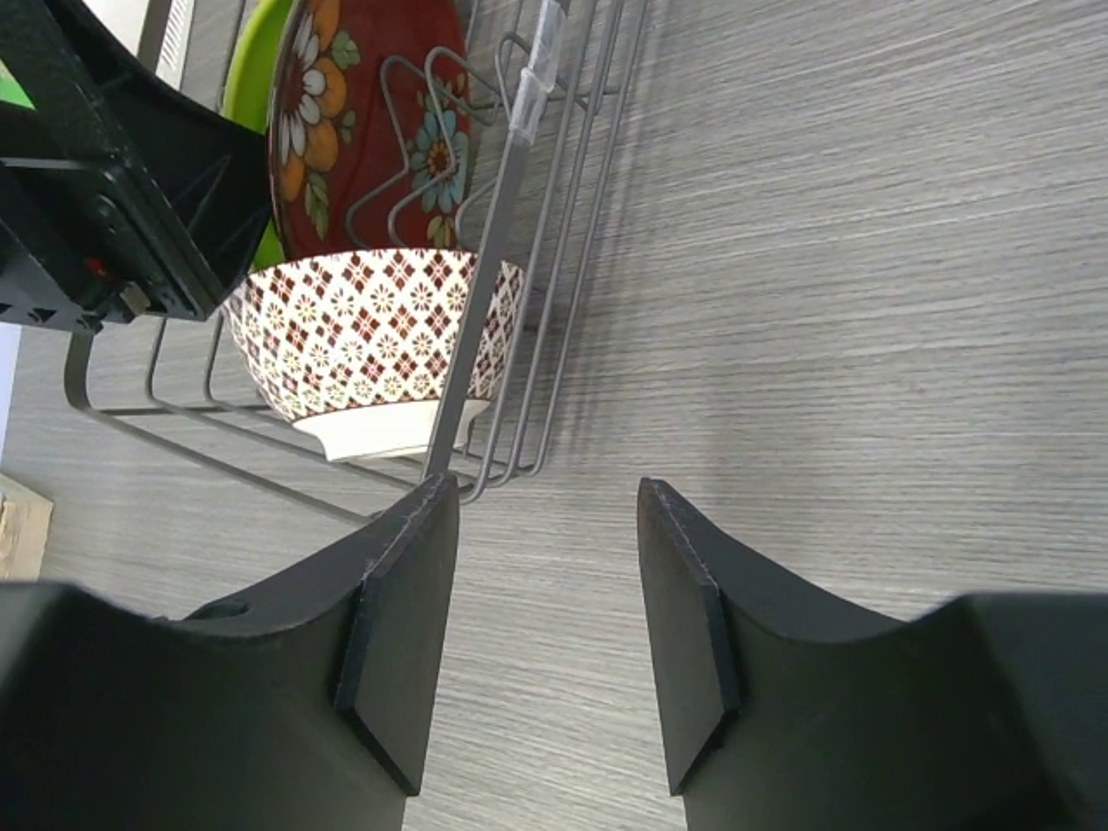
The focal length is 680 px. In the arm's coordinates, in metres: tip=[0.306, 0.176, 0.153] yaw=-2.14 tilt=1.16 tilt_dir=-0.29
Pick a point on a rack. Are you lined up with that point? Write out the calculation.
Rack: pixel (528, 77)
Spot straight below the gripper: (742, 523)
Error right in the image ≈ -0.017 m
Error up in the image ≈ 0.123 m
Image right, in the arm's axes = (cos(yaw), sin(yaw)) = (cos(-2.14), sin(-2.14)) = (-0.539, -0.842)
Image up, in the arm's axes = (-sin(yaw), cos(yaw)) = (0.842, -0.539)
Move = error right * image right + error up * image up = -0.017 * (-0.539, -0.842) + 0.123 * (0.842, -0.539) = (0.113, -0.052) m
Target = tip + move = (0.306, 0.176) + (0.113, -0.052) = (0.419, 0.124) m
Length of the move = sqrt(0.113^2 + (-0.052)^2) = 0.124 m
Lined up (within 0.02 m)? 0.124 >= 0.02, so no
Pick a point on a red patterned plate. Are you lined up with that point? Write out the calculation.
Red patterned plate: pixel (336, 148)
Spot straight below the gripper: (742, 523)
Error right in the image ≈ -0.110 m
Error up in the image ≈ 0.136 m
Image right, in the arm's axes = (cos(yaw), sin(yaw)) = (cos(-2.14), sin(-2.14)) = (-0.539, -0.842)
Image up, in the arm's axes = (-sin(yaw), cos(yaw)) = (0.842, -0.539)
Move = error right * image right + error up * image up = -0.110 * (-0.539, -0.842) + 0.136 * (0.842, -0.539) = (0.174, 0.019) m
Target = tip + move = (0.306, 0.176) + (0.174, 0.019) = (0.480, 0.195) m
Length of the move = sqrt(0.174^2 + 0.019^2) = 0.175 m
Lined up (within 0.02 m)? 0.175 >= 0.02, so no
